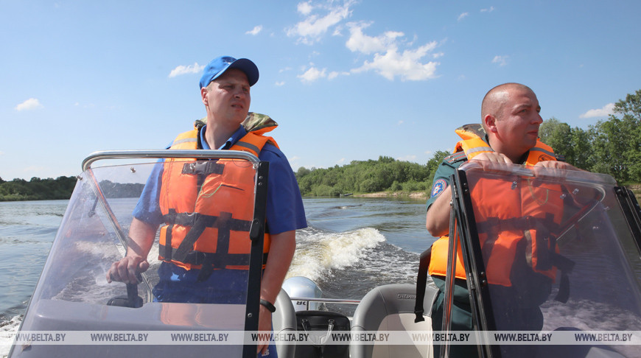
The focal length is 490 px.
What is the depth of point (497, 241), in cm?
150.5
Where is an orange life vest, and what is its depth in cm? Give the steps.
Pixel: (508, 219)
Edges: (491, 282), (537, 141)
Size in pixels = √((537 − 491)² + (282 − 141)²) = 148 px
Actual size ≈ 46.6 cm
Depth = focal length × actual size / size in pixels = 490 × 46.6 / 148 = 154.3 cm
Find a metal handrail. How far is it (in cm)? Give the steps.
Pixel: (168, 154)
Edges: (82, 161), (255, 155)
Size in pixels = √((255 − 82)² + (161 − 155)²) = 173 px
Actual size ≈ 54.9 cm
Depth = focal length × actual size / size in pixels = 490 × 54.9 / 173 = 155.5 cm
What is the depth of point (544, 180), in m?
1.586
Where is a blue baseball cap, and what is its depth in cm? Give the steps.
Pixel: (226, 65)
Edges: (202, 71), (257, 67)
Size in pixels = √((257 − 202)² + (71 − 67)²) = 55 px
Actual size ≈ 21.6 cm
Depth = focal length × actual size / size in pixels = 490 × 21.6 / 55 = 192.4 cm
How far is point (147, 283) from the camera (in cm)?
148.5
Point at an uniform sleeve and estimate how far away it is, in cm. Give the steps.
Pixel: (282, 194)
Edges: (272, 146), (289, 230)
Size in pixels = √((289 − 272)² + (230 − 146)²) = 86 px
Actual size ≈ 31.4 cm
Depth = focal length × actual size / size in pixels = 490 × 31.4 / 86 = 178.9 cm
